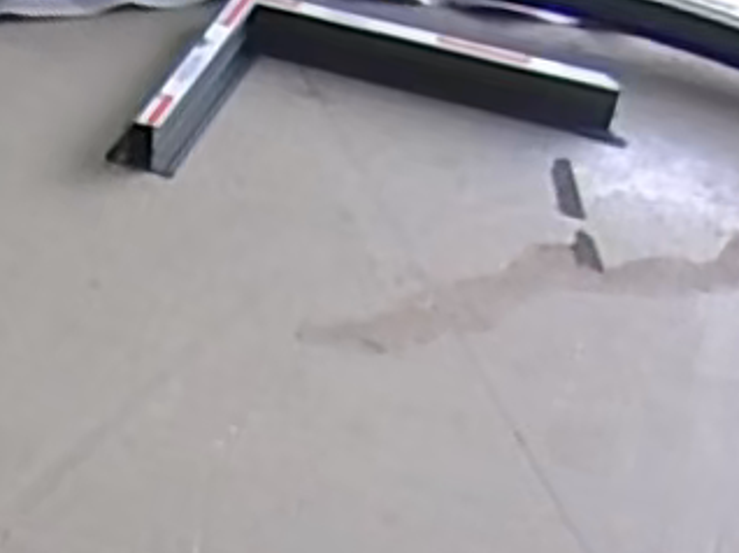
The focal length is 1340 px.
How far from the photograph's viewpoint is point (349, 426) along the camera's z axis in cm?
111.5

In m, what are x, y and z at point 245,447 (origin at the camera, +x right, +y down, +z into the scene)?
(-0.100, 0.137, 1.078)

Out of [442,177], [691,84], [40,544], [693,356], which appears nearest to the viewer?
[40,544]

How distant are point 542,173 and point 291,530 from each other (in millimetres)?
586

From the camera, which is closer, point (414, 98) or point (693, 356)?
point (693, 356)

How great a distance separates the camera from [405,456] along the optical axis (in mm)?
1098

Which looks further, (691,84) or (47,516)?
(691,84)

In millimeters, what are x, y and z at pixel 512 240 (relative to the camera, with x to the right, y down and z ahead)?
(142, -37, 1353)

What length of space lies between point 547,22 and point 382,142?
13.75 inches

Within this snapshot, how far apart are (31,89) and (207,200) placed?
26.7cm

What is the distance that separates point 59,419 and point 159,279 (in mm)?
173

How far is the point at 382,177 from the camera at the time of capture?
140.3 centimetres

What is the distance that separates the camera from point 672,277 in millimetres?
1322

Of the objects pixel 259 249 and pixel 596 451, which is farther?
pixel 259 249

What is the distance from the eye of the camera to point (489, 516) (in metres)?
1.058

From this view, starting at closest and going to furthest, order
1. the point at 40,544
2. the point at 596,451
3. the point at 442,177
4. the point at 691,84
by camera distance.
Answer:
the point at 40,544 < the point at 596,451 < the point at 442,177 < the point at 691,84

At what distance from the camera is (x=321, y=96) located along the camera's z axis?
1.514m

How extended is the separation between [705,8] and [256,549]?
3.316 ft

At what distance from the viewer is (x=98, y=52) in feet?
4.996

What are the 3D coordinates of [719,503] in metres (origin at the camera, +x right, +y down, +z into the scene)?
(0.282, 0.183, 1.119)

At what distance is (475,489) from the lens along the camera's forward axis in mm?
1079

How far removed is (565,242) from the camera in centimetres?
135.8

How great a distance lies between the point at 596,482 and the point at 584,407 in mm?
91
